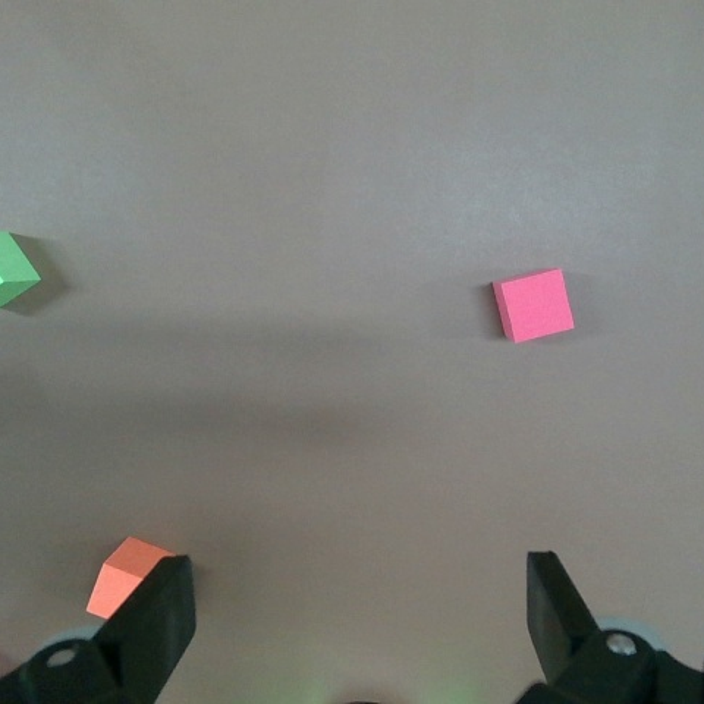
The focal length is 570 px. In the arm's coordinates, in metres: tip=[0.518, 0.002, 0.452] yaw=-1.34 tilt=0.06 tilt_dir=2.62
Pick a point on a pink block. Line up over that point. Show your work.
Pink block: pixel (531, 299)
Spot straight below the gripper: (403, 341)
Offset right in the picture ≈ 0.126 m
Offset up in the picture ≈ 0.046 m
Picture right, in the arm's axes = (cos(yaw), sin(yaw)) = (cos(-1.34), sin(-1.34)) = (0.229, -0.973)
Picture up, in the arm's axes = (-sin(yaw), cos(yaw)) = (0.973, 0.229)
Move = offset right × picture right + offset up × picture up = 0.126 × (0.229, -0.973) + 0.046 × (0.973, 0.229) = (0.074, -0.112) m
Goal = tip + move = (0.518, 0.002) + (0.074, -0.112) = (0.592, -0.110) m
Distance to move = √(0.074² + (-0.112)²) = 0.134 m
Lined up to begin with (within 0.02 m)? 0.134 ≥ 0.02, so no
